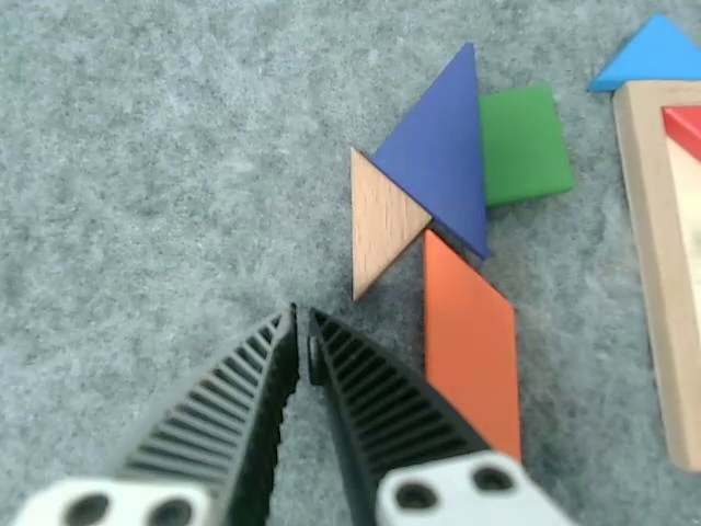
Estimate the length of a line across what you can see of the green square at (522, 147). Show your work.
Real size ≈ 3.2 cm
Edge pixels: (511, 89), (532, 199)
Apparent size = √((532 − 511)² + (199 − 89)²) = 112 px
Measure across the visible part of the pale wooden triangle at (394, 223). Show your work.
Real size ≈ 2.1 cm
Edge pixels: (351, 224), (429, 223)
Apparent size = √((429 − 351)² + (224 − 223)²) = 78 px
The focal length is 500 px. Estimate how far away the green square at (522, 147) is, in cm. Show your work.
Distance = focal length × real size / apparent size = 500 × 3.2 / 112 = 14.3 cm
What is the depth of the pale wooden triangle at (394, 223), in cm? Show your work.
Distance = focal length × real size / apparent size = 500 × 2.1 / 78 = 13.5 cm
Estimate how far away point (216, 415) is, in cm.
8.9
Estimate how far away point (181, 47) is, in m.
0.156
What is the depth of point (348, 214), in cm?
14.7
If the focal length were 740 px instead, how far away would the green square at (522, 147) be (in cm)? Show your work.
Distance = focal length × real size / apparent size = 740 × 3.2 / 112 = 21.1 cm
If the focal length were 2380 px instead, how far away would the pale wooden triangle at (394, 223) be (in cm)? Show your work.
Distance = focal length × real size / apparent size = 2380 × 2.1 / 78 = 64.1 cm
